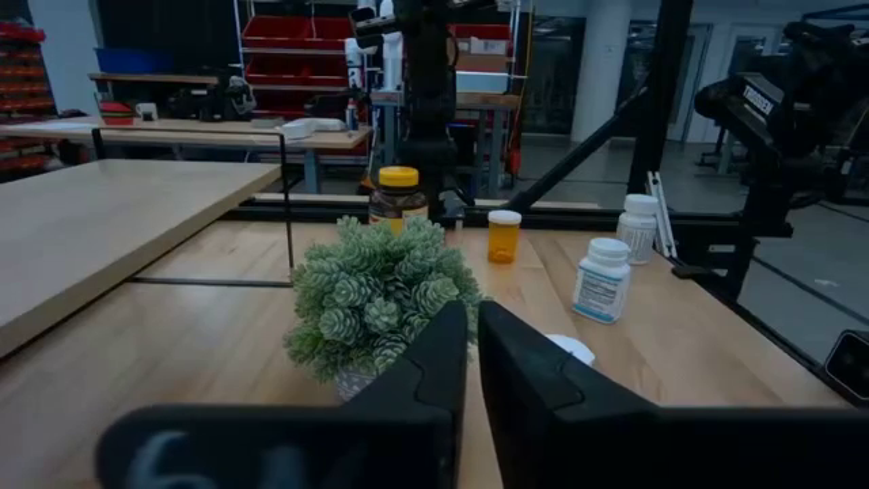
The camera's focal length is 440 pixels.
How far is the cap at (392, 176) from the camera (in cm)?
51.9
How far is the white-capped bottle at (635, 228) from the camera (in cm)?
60.2
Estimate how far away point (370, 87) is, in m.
2.476
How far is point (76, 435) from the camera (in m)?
0.305
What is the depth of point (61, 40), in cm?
382.4
